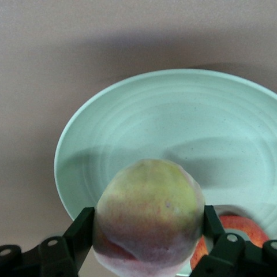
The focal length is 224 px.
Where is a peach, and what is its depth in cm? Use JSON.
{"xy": [149, 216], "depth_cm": 12.8}
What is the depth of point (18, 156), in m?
0.22
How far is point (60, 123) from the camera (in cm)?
19.4
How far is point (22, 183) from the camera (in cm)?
23.5
